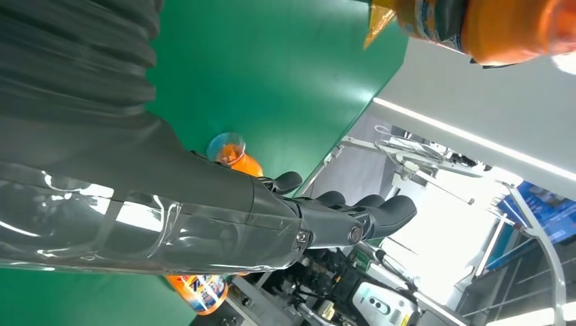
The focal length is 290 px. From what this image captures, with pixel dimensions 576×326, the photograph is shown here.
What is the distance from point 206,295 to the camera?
54.6cm

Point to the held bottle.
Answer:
(489, 27)

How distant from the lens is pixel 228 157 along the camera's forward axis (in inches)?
18.52

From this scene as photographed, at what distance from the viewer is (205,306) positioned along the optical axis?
1.820 ft

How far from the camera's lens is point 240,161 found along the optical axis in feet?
1.58
